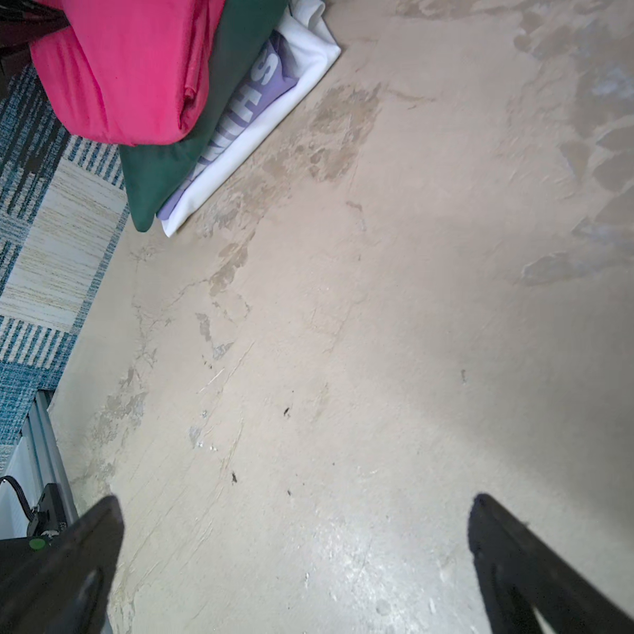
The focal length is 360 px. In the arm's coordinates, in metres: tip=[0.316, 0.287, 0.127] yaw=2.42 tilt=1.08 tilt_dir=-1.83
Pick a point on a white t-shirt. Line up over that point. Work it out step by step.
White t-shirt: at (312, 51)
Where the gripper would land: (436, 504)
Gap right in the image ~ -0.041 m
Gap up in the image ~ 0.342 m
Image right, in the arm's axes = (cos(yaw), sin(yaw)) = (cos(2.42), sin(2.42)) = (-0.751, 0.661)
Image up, in the arm's axes = (-sin(yaw), cos(yaw)) = (-0.661, -0.751)
Move = gap right * image right + gap up * image up = -0.041 * (-0.751, 0.661) + 0.342 * (-0.661, -0.751) = (-0.195, -0.284) m
Goal = tip + move = (0.316, 0.287) + (-0.195, -0.284) = (0.121, 0.003) m
Length of the move = sqrt((-0.195)**2 + (-0.284)**2) = 0.345 m
Lined up to begin with (within 0.02 m)? 0.345 >= 0.02, so no
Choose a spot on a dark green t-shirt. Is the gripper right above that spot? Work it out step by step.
Dark green t-shirt: at (177, 165)
Where the gripper would land: (436, 504)
Gap right in the image ~ -0.187 m
Gap up in the image ~ 0.284 m
Image right, in the arm's axes = (cos(yaw), sin(yaw)) = (cos(2.42), sin(2.42)) = (-0.751, 0.661)
Image up, in the arm's axes = (-sin(yaw), cos(yaw)) = (-0.661, -0.751)
Move = gap right * image right + gap up * image up = -0.187 * (-0.751, 0.661) + 0.284 * (-0.661, -0.751) = (-0.047, -0.337) m
Goal = tip + move = (0.316, 0.287) + (-0.047, -0.337) = (0.269, -0.050) m
Length of the move = sqrt((-0.047)**2 + (-0.337)**2) = 0.340 m
Lined up (within 0.02 m)? 0.340 >= 0.02, so no
